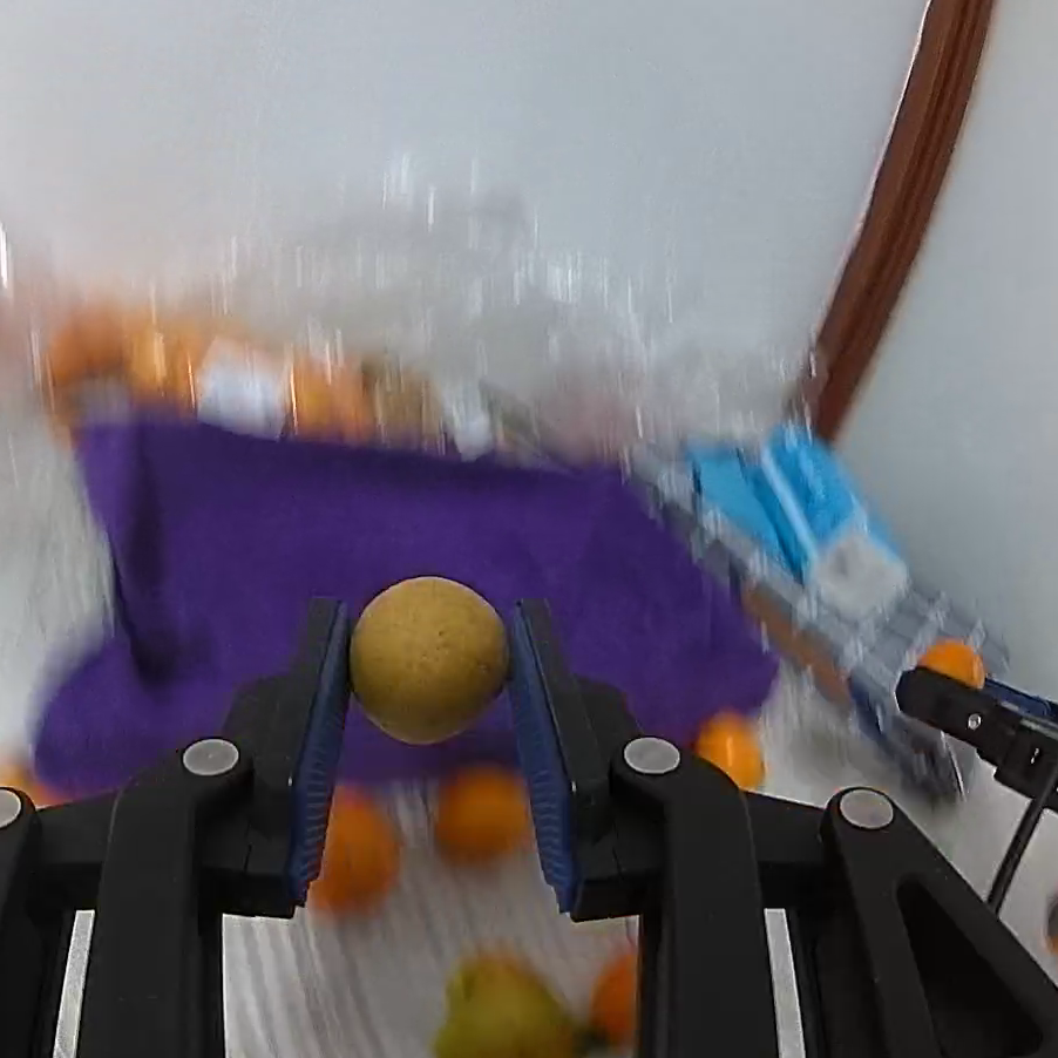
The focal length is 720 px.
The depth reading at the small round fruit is 0.11 meters.
